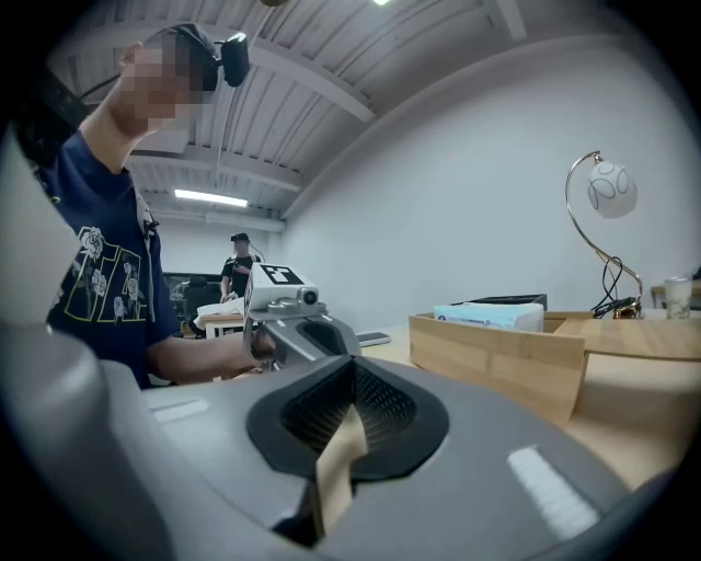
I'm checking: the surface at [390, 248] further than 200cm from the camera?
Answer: no
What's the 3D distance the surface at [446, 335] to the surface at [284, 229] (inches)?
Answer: 165.9in
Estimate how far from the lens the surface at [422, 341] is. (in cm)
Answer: 27.4cm
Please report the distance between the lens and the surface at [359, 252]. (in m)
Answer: 1.863m
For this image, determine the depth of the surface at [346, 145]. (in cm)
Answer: 193.8cm
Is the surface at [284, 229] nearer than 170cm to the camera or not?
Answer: no
